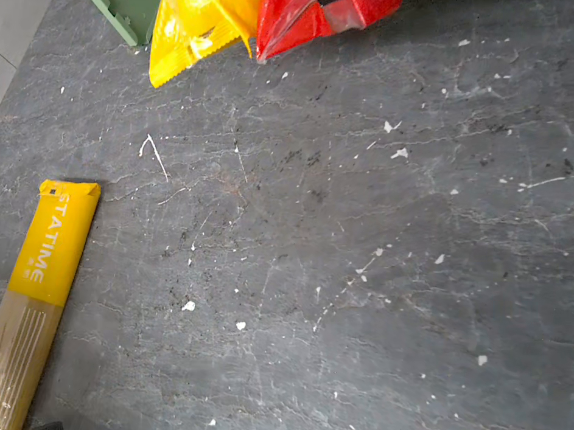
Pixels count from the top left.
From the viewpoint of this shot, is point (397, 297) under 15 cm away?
No

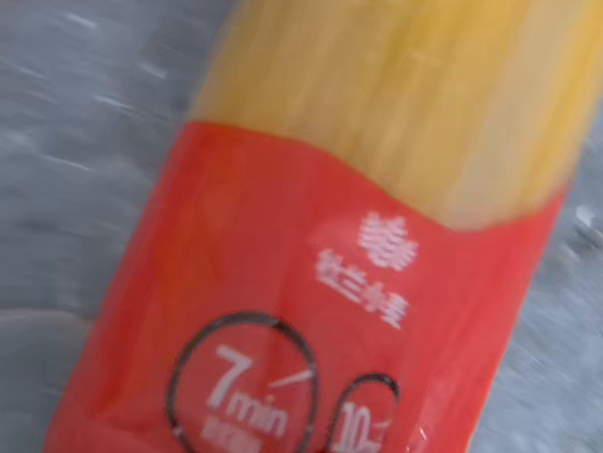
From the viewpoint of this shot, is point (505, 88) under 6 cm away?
No

